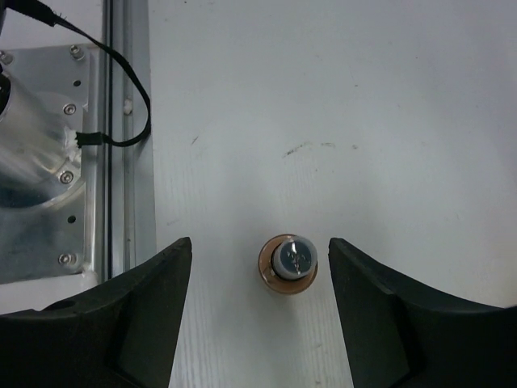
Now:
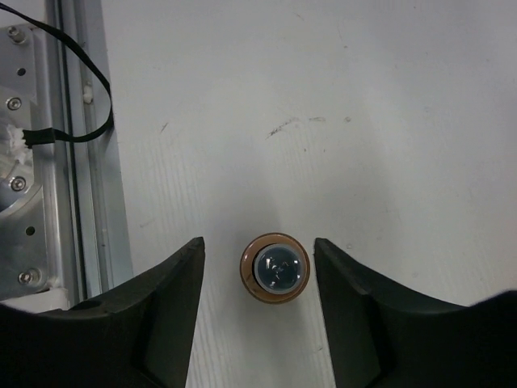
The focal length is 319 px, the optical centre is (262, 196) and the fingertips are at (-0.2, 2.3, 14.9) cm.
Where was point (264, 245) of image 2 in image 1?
[281, 241]
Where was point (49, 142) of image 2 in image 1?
[95, 144]
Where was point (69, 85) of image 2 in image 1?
[113, 98]
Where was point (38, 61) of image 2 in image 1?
[91, 76]
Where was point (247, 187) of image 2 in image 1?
[263, 197]
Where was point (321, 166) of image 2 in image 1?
[329, 184]
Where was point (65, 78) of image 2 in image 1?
[110, 92]
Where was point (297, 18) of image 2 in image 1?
[316, 58]
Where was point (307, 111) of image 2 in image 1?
[319, 137]
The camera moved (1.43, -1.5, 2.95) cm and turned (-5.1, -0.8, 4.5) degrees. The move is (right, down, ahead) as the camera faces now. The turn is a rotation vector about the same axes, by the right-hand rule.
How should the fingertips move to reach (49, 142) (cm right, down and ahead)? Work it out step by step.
Same point in image 1: (95, 144)
Lens distortion: small
Without the rotation = (95, 144) rotated by (5.1, 0.8, -4.5) degrees = (93, 128)
Shift in x = 93 − 49 = 44 px
Pixels from centre = 93 − 262 = -169 px
Depth = (focal length × move right − pixels from centre × move ahead) / shift = (319 × 1.43 − (-169) × 2.95) / 44 = (456.17 − (-498.55)) / 44 = 954.72 / 44 = 21.7 cm
Right of the camera ≈ -14.7 cm
Down from the camera ≈ -3.7 cm
From the fingertips = (right, down, depth) − fingertips = (-14.7, -3.7, 21.7) − (-0.2, 2.3, 14.9) = (-14.5, -6.0, 6.8) cm
Between the fingers? no
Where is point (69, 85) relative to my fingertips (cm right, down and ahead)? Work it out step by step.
Same point in image 1: (113, 98)
Lens distortion: small
Without the rotation = (113, 98) rotated by (5.1, 0.8, -4.5) degrees = (105, 79)
Shift in x = 105 − 69 = 36 px
Pixels from centre = 105 − 262 = -157 px
Depth = (focal length × move right − pixels from centre × move ahead) / shift = (319 × 1.43 − (-157) × 2.95) / 36 = (456.17 − (-463.15)) / 36 = 919.32 / 36 = 25.5 cm
Right of the camera ≈ -15.6 cm
Down from the camera ≈ -9.0 cm
From the fingertips = (right, down, depth) − fingertips = (-15.6, -9.0, 25.5) − (-0.2, 2.3, 14.9) = (-15.4, -11.3, 10.6) cm
Between the fingers? no
